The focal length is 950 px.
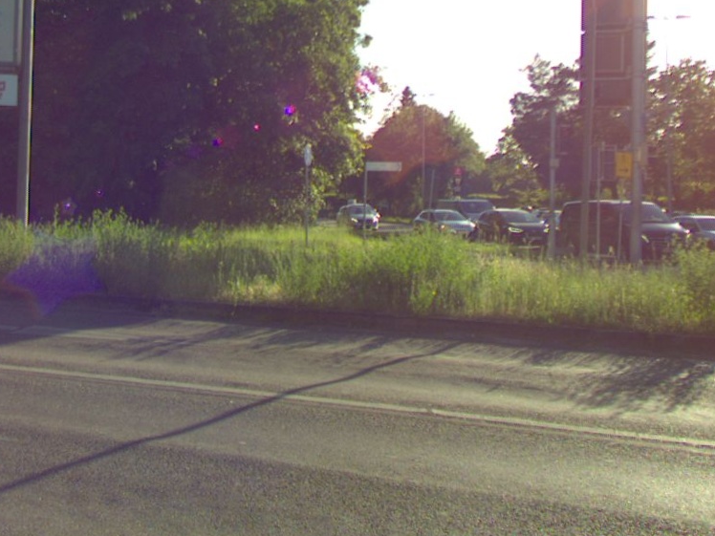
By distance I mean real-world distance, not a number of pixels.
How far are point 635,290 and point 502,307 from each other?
4.51 ft

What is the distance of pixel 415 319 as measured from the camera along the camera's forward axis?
1004 centimetres

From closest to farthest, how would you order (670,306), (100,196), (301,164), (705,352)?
(705,352) < (670,306) < (100,196) < (301,164)

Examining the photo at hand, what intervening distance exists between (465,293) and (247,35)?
23946 millimetres

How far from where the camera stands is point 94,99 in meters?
30.6

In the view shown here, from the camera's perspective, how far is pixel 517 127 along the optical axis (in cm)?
7716

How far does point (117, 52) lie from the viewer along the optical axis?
1230 inches

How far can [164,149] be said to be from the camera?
106 ft

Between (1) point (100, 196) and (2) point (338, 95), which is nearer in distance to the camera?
(1) point (100, 196)

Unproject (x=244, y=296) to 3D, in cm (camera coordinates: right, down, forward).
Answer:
(-127, 32, 1074)

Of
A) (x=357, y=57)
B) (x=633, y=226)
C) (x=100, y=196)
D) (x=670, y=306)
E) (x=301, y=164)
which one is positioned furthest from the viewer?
(x=357, y=57)

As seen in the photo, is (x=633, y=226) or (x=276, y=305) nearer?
(x=276, y=305)

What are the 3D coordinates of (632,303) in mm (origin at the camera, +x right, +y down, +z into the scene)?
(2560, 293, 10268)

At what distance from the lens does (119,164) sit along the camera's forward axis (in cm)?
3149

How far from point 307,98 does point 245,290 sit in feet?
82.7

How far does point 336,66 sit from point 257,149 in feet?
13.4

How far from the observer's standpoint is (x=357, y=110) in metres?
36.2

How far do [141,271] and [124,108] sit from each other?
72.3 feet

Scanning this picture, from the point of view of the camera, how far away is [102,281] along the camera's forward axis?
36.2ft

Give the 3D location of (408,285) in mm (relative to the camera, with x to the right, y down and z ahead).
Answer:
(505, 167, 10870)

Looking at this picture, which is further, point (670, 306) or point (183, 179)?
point (183, 179)

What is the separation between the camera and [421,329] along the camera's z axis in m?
10.0

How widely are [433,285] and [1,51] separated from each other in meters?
7.15
